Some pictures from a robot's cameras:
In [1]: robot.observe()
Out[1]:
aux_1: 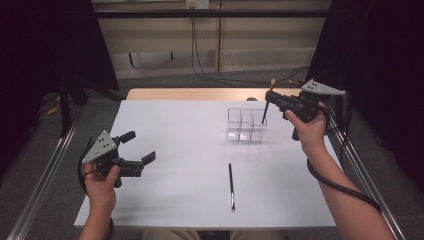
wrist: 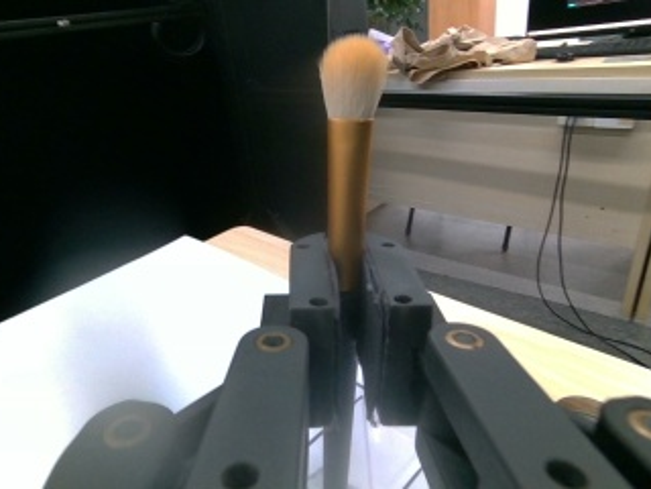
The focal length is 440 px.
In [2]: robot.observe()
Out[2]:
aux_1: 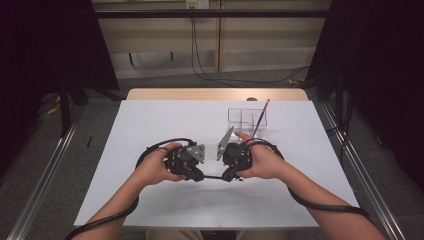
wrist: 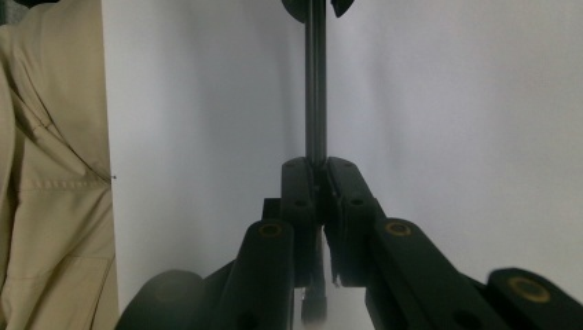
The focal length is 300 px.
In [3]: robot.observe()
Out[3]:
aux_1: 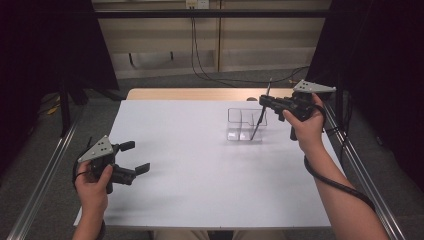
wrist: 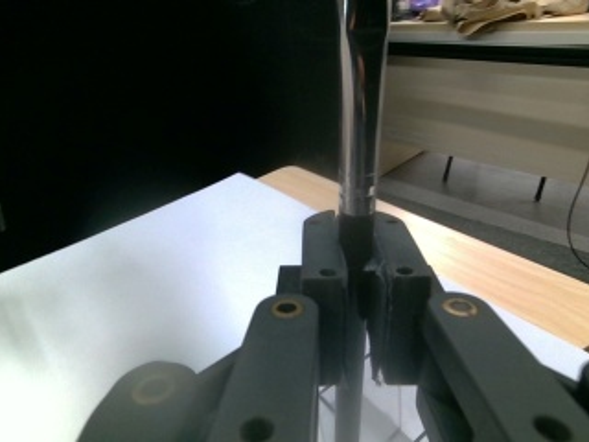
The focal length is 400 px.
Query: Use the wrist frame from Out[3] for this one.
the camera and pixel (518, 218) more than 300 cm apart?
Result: No
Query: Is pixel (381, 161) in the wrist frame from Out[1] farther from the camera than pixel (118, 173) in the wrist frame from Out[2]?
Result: Yes
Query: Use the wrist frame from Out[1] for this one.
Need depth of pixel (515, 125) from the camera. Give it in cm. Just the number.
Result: 131.6
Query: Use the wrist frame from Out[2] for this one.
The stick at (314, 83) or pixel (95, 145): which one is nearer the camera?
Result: stick at (314, 83)
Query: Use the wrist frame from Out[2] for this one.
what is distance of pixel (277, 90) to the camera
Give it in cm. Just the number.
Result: 16.4
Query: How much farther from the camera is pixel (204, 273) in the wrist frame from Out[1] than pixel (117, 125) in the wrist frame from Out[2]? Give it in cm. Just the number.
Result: 38.7
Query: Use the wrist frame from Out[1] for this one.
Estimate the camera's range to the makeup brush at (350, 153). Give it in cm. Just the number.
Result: 8.8
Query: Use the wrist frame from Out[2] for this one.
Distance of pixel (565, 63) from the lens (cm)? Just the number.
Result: 15.1
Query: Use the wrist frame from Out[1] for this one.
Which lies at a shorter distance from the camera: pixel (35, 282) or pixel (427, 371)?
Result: pixel (427, 371)
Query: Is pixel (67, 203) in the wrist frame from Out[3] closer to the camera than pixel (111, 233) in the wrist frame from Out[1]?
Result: Yes
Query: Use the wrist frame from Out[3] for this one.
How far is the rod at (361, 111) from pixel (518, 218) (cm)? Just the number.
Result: 168.2
